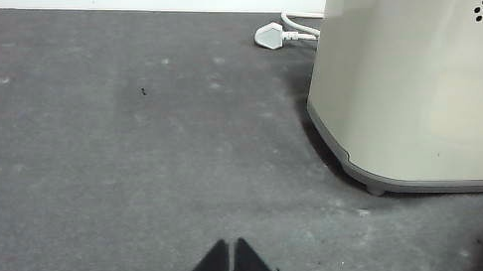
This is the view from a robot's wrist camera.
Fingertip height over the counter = 0.125 m.
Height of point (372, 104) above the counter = 0.076 m.
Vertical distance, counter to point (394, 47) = 0.120 m.
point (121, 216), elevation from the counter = 0.000 m.
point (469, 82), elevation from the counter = 0.104 m.
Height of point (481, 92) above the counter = 0.097 m.
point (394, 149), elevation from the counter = 0.049 m.
